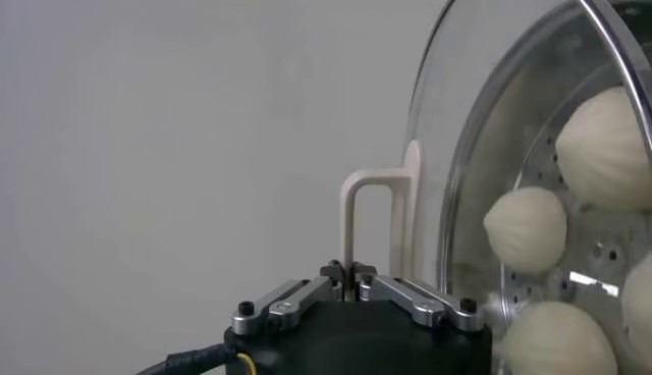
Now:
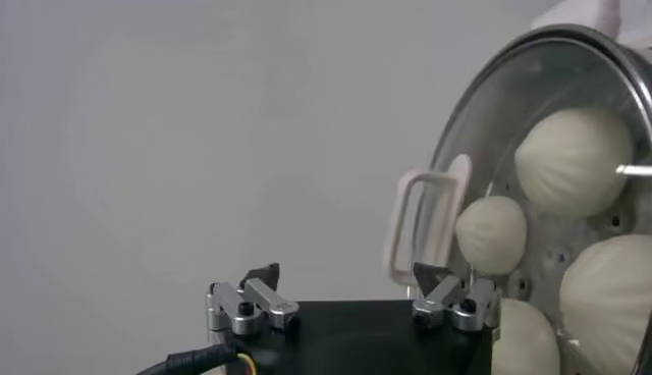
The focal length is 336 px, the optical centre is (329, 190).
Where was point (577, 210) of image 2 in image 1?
[631, 202]
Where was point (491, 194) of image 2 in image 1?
[521, 185]
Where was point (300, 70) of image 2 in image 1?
[312, 63]
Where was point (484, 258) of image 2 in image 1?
[517, 255]
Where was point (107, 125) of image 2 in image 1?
[120, 127]
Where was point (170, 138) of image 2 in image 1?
[183, 137]
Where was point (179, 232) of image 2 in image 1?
[195, 233]
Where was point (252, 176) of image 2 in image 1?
[266, 174]
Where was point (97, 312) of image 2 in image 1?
[117, 314]
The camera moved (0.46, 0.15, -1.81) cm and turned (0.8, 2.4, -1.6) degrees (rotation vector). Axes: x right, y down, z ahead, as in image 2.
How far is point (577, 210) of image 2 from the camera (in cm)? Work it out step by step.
Same point in image 1: (631, 202)
Lens distortion: small
Without the rotation = (631, 202) rotated by (-0.8, -2.4, 1.6) degrees = (606, 214)
Shift in x = 606 - 577 = 29 px
Pixels from centre = 606 - 329 = 277 px
Depth = (focal length * move right - pixels from centre * move ahead) / shift = (336 * 0.46 - 277 * (-1.81)) / 29 = (154.56 - (-501.37)) / 29 = 655.93 / 29 = 22.6 cm
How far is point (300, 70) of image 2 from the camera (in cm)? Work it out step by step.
Same point in image 1: (312, 63)
Lens distortion: small
Without the rotation = (312, 63) rotated by (-0.8, -2.4, 1.6) degrees = (301, 67)
Shift in y = 67 - 70 = -3 px, too small to triangulate
Estimated depth ~ 53.7 cm
